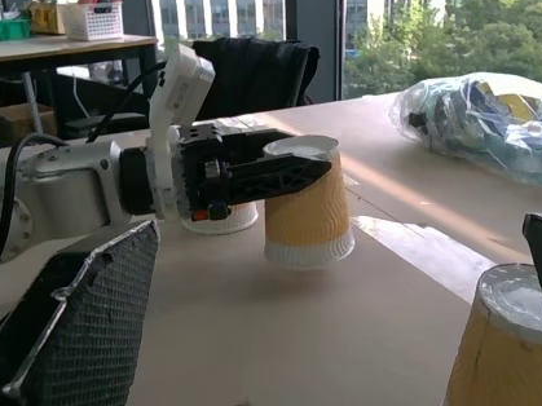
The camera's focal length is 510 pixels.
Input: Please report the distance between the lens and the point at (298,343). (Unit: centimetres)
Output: 32.8cm.
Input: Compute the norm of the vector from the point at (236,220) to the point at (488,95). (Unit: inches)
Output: 12.8in.
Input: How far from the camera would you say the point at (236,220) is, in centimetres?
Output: 46.5cm.
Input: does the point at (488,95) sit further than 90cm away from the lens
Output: Nope.
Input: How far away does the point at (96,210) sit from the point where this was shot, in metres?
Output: 0.347m.
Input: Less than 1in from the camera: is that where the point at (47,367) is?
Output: Nope.
